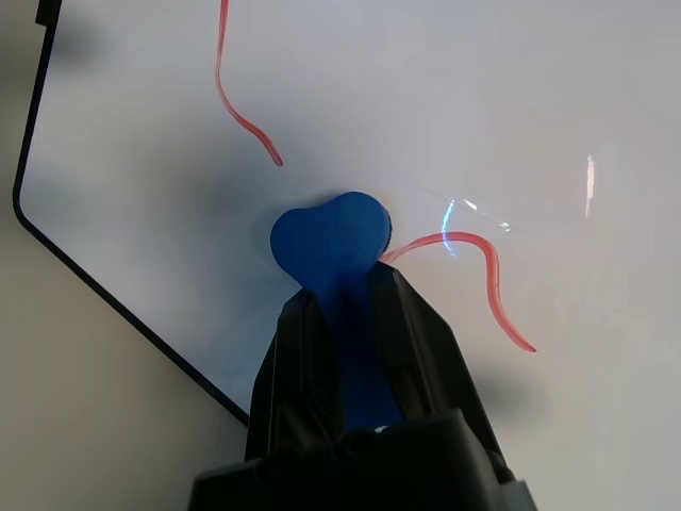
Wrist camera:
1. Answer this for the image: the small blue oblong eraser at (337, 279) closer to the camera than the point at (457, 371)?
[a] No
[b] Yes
a
